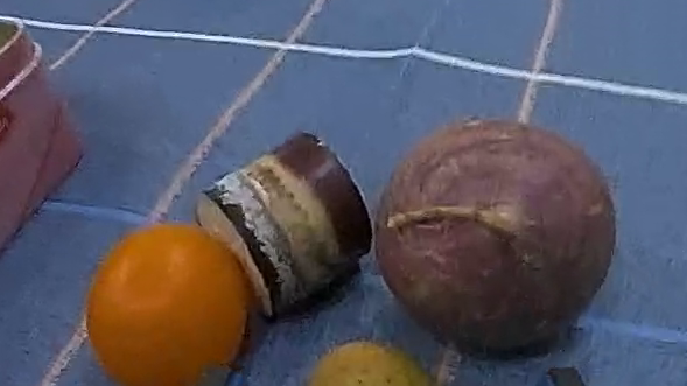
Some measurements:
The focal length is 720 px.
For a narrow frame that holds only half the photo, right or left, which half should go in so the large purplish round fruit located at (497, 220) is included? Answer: right
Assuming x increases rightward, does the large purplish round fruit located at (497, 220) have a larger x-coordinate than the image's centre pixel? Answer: yes
